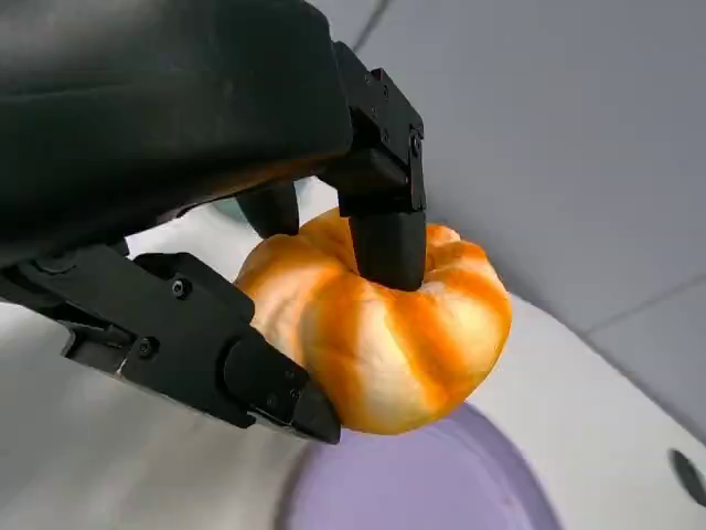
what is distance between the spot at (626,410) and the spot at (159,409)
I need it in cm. About 44.2 cm, straight-line.
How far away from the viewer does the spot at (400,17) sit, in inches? 14.3 in.
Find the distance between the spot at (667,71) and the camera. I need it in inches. The camera is 12.7 in from the spot at (667,71).
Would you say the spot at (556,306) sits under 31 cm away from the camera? no
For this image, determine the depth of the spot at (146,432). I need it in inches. 7.7 in, roughly.
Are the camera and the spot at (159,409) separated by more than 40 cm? no
